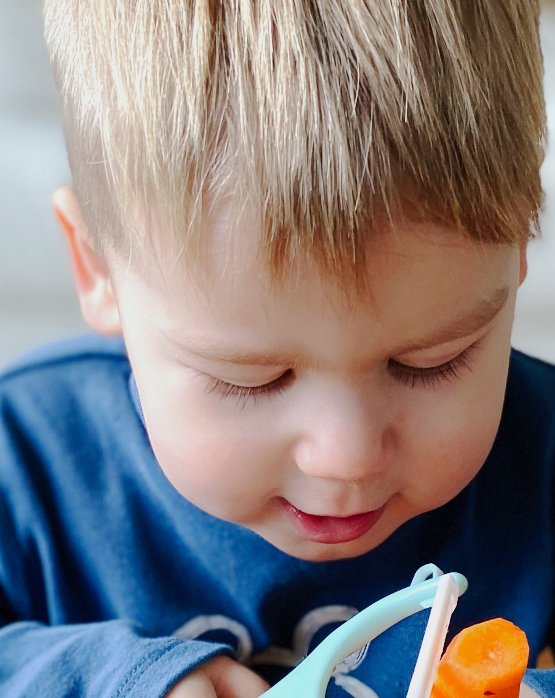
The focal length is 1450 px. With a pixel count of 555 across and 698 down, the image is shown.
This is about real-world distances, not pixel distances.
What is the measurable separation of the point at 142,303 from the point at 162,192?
0.05 metres

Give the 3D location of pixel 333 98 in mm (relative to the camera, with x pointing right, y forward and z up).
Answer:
(18, 479, 82)

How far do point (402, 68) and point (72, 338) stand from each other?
0.34m

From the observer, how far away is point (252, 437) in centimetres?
51

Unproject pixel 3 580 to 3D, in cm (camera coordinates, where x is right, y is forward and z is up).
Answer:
(-13, 67, -11)

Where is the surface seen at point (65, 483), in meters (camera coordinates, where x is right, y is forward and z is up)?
(-0.10, 0.68, -0.06)

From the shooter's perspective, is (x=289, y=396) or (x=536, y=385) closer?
(x=289, y=396)

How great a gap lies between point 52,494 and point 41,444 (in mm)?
24

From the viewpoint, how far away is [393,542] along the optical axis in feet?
2.15

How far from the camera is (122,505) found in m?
0.67

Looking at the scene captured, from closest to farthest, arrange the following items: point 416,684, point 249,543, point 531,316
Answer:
point 416,684
point 249,543
point 531,316

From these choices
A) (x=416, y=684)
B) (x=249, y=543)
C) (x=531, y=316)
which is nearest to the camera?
(x=416, y=684)

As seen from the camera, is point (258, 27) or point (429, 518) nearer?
point (258, 27)

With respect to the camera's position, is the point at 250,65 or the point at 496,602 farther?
the point at 496,602

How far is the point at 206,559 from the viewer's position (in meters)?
0.66

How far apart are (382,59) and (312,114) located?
3cm

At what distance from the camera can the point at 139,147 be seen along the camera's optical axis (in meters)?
0.50

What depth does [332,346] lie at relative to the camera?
1.59ft

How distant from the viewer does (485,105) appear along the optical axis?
19.7 inches

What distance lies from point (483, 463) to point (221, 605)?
0.14 m

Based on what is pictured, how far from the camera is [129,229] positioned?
52 centimetres

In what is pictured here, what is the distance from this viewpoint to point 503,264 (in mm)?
518

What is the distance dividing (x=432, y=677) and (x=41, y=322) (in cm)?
123
